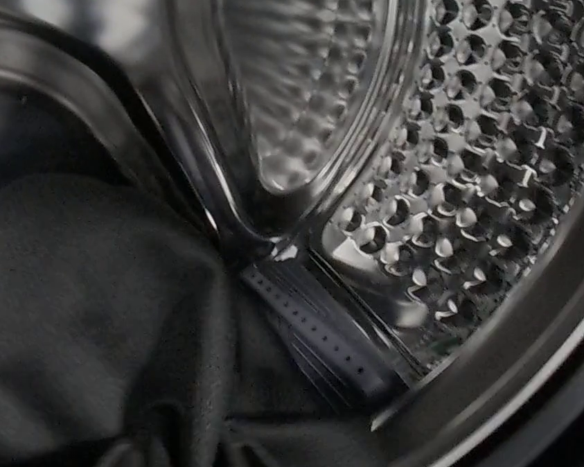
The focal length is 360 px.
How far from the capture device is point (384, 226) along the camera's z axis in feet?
0.975

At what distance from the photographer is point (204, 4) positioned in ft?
0.614

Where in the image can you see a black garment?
(95, 382)

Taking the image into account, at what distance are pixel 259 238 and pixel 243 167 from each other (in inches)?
2.58

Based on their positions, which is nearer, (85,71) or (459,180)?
(85,71)

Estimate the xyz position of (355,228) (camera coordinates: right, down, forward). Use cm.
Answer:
(5.4, -0.4, 31.4)

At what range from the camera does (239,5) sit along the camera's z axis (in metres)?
0.206

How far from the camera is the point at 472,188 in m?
0.258

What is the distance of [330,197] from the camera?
337 millimetres

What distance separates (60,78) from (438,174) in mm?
267

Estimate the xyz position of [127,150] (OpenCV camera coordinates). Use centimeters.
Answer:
(-10.2, -5.4, 21.0)

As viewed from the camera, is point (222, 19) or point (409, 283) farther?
point (409, 283)

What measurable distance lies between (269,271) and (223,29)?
7.05 inches

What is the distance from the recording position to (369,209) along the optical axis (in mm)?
312

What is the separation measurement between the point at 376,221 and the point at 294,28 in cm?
16.2

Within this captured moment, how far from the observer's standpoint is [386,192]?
0.307 metres

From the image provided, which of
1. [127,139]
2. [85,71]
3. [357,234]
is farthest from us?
[357,234]

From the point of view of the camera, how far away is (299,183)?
1.074ft
